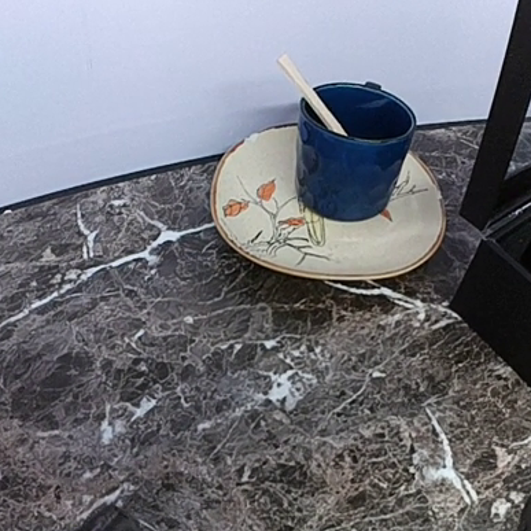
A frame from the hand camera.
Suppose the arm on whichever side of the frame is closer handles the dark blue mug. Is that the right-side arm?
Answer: Yes.
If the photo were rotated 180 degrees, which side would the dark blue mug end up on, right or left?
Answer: Left.
